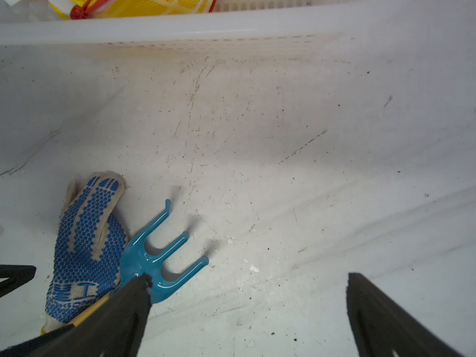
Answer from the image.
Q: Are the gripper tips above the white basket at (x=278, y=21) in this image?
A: no
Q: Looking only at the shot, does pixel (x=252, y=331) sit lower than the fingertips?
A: yes
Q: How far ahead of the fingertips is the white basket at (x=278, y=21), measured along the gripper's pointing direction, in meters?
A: around 0.08 meters
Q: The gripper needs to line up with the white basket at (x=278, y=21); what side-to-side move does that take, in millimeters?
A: 18 millimeters right
